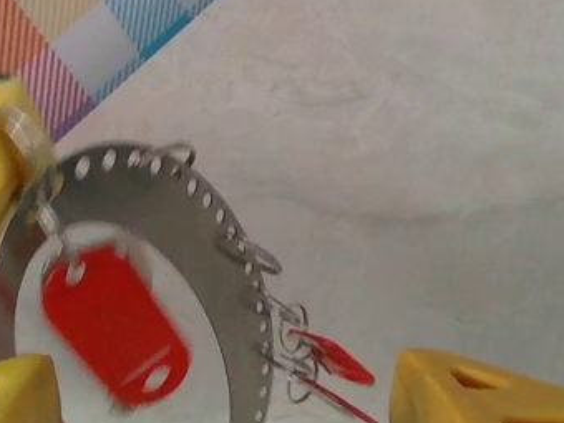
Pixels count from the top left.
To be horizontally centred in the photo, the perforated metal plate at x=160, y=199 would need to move right.
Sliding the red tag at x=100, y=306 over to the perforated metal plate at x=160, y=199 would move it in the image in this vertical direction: up.
